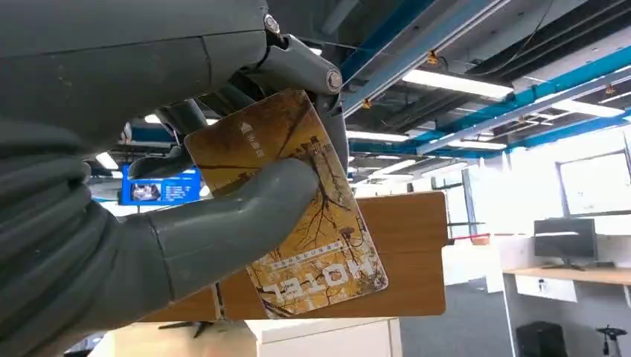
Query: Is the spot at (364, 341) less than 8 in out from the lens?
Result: no
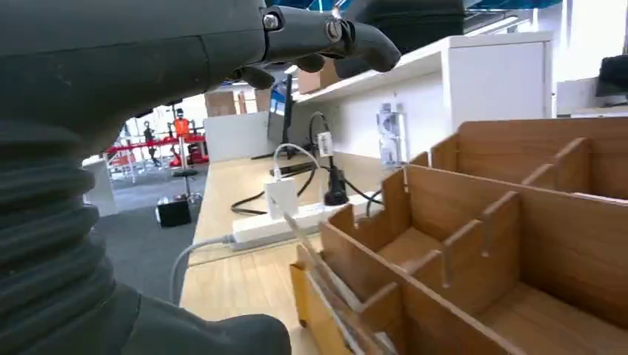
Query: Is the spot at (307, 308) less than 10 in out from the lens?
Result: yes
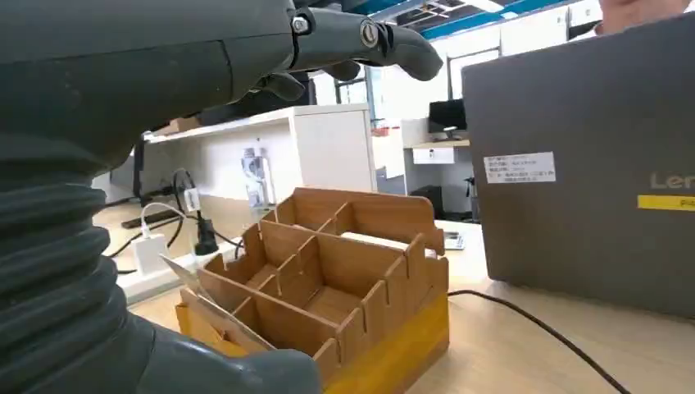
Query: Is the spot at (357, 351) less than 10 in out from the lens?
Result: yes
